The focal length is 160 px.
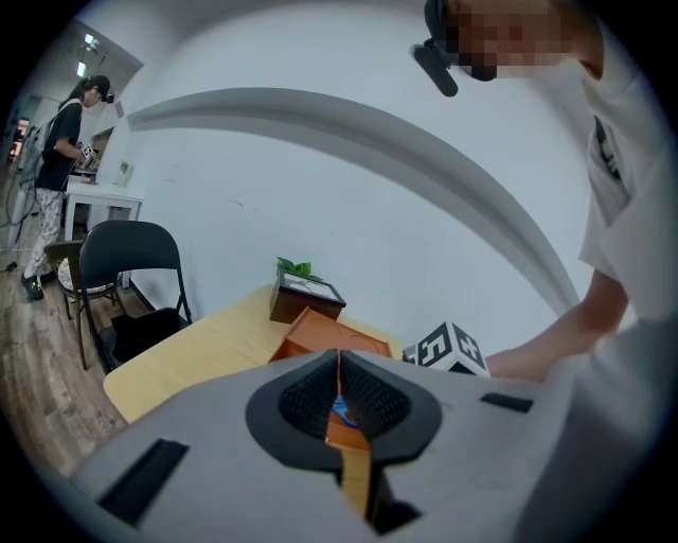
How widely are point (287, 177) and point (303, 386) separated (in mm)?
741

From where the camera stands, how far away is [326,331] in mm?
372

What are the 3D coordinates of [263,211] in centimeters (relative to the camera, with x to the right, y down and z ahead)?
(-33.1, -26.3, 64.4)

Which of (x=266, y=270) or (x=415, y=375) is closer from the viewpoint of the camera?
(x=415, y=375)

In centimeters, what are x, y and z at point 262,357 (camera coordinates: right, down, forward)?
(-16.4, 18.7, 30.0)

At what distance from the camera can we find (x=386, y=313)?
0.683 meters

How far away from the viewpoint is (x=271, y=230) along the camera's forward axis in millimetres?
654

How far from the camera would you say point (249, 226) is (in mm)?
659

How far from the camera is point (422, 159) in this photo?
1.816 feet

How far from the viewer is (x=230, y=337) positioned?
303 millimetres

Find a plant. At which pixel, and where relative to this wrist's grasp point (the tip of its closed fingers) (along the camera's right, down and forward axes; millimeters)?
(302, 269), offset (-148, -58, 504)

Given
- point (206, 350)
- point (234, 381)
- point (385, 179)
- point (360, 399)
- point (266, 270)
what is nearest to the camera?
point (234, 381)

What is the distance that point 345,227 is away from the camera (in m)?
0.631

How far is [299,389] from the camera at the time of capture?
6.3 centimetres

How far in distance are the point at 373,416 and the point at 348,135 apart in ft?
2.714

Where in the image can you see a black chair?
[130,264]

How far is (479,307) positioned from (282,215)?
1.044m

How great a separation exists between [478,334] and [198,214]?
1.648 meters

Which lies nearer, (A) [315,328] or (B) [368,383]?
(B) [368,383]
